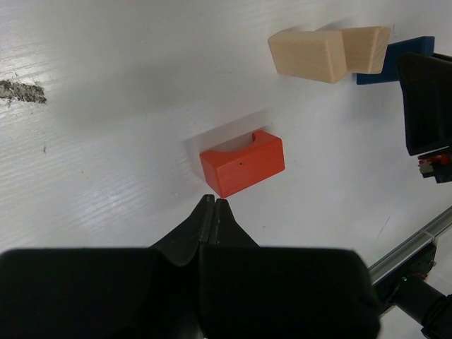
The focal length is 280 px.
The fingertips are 0.076 metres off the work surface.
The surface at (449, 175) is 0.118 metres above the work surface.
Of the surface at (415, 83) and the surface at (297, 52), the surface at (415, 83) is higher.
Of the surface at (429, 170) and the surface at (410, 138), the surface at (429, 170) is higher.
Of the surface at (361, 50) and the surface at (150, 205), the surface at (150, 205) is lower.
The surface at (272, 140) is 0.028 metres above the work surface.
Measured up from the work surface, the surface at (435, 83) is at 0.085 metres.
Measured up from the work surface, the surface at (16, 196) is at 0.000 metres.
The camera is 0.194 metres above the work surface.
